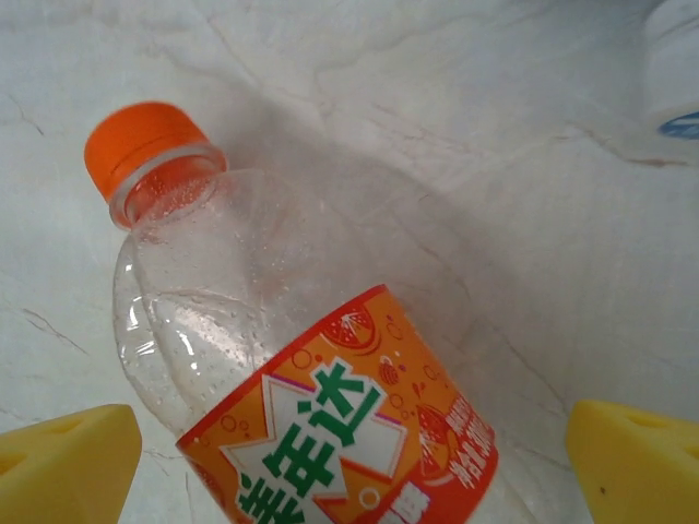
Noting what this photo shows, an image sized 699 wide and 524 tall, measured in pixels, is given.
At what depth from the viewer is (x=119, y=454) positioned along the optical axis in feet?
0.284

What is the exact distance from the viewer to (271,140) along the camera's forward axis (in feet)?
0.436

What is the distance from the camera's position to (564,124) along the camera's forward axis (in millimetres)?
113

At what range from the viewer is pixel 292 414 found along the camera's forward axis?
69 millimetres

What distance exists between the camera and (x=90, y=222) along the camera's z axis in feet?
0.493

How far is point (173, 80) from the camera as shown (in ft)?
0.463

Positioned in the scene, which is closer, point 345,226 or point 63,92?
point 345,226

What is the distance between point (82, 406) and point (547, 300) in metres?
0.159

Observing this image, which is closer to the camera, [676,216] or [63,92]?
[676,216]

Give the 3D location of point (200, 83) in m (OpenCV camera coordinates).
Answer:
(-0.047, -0.059, 0.139)

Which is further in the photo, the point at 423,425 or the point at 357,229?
the point at 357,229

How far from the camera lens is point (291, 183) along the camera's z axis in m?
0.132

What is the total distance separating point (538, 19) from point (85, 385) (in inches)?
7.28

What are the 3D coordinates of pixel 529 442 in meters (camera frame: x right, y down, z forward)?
(0.050, 0.049, 0.116)

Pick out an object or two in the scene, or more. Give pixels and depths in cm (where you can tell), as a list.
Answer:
- clear orange-label bottle [317,381]
- orange cap [147,142]: 9.9 cm

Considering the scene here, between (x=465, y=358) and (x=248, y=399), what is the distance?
7.1 centimetres

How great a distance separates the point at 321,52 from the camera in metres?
0.129

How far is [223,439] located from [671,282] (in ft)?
0.366
